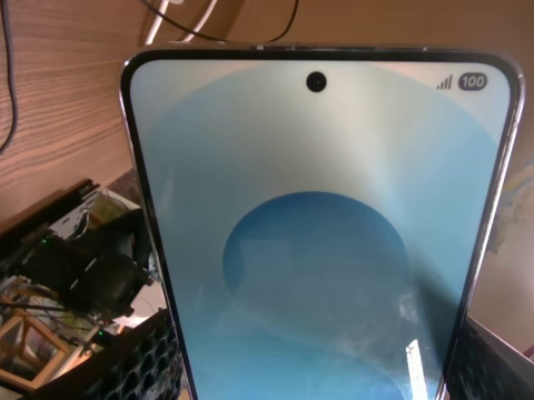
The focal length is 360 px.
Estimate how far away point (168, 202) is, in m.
0.072
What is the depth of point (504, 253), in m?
2.926
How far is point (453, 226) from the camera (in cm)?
7.3
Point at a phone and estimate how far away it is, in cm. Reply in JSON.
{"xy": [322, 153], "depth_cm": 6.7}
